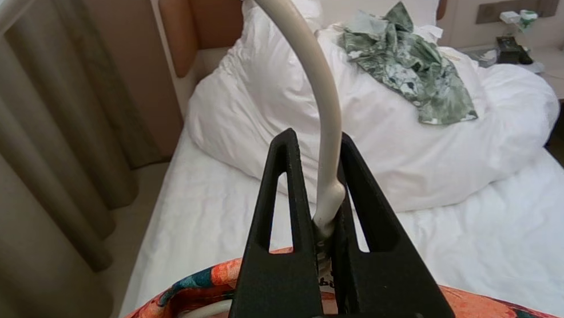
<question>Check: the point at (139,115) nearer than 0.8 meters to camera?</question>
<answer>No.</answer>
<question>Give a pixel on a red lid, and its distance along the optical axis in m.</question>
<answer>Not in this picture.</answer>
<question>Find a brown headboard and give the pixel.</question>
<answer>(179,20)</answer>
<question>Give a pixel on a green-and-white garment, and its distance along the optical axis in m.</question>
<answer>(408,61), 0.955 meters</answer>
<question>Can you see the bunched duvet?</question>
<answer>Yes.</answer>
